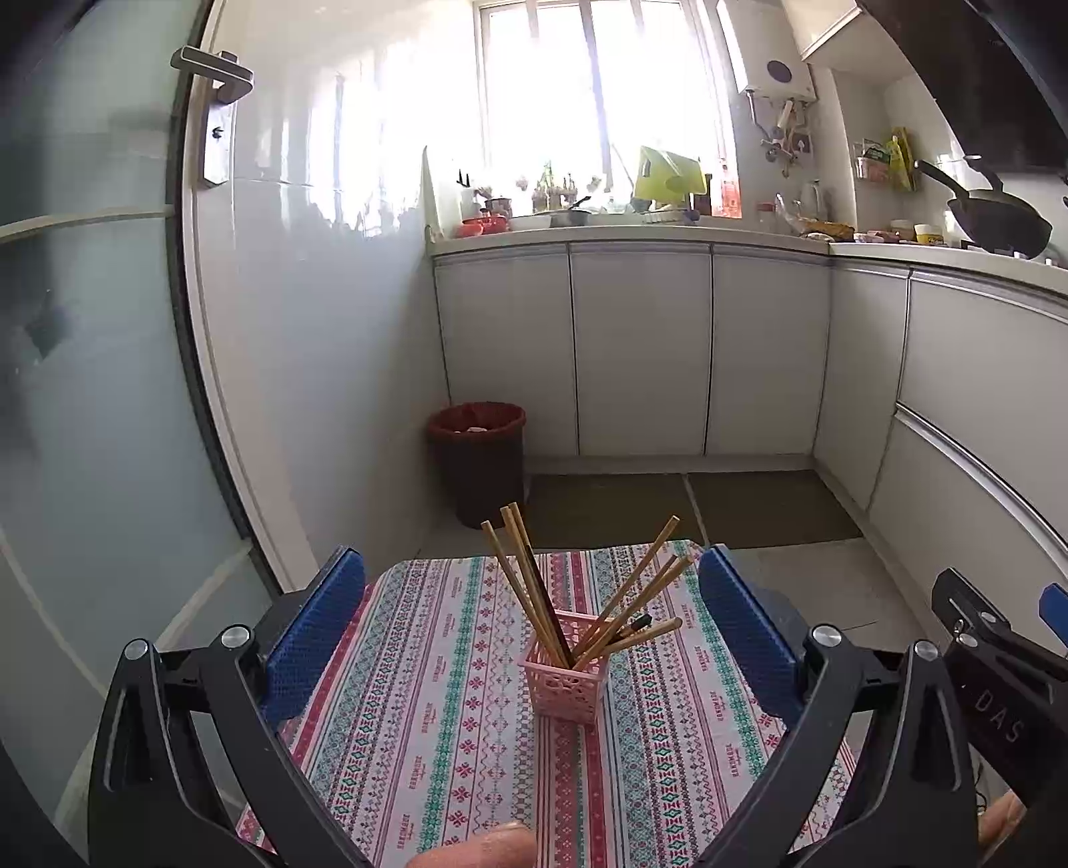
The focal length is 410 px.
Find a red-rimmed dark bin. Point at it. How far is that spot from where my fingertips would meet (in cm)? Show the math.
Where the fingertips would meet: at (533, 544), depth ≈ 13.1 cm
Red-rimmed dark bin: at (476, 441), depth ≈ 100.6 cm
Ahead = object depth - fingertip depth = 100.6 - 13.1 = 87.5 cm
Right of the fingertips ≈ -14.1 cm
Down from the fingertips ≈ -2.2 cm
Straight-line distance = √(ahead² + right² + down²) = √(87.5² + (-14.1)² + (-2.2)²) = 88.7 cm
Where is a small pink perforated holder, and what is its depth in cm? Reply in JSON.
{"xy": [569, 694], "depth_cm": 32.8}
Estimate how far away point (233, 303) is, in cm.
33.2
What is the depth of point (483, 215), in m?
1.53
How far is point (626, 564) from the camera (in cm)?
56.2
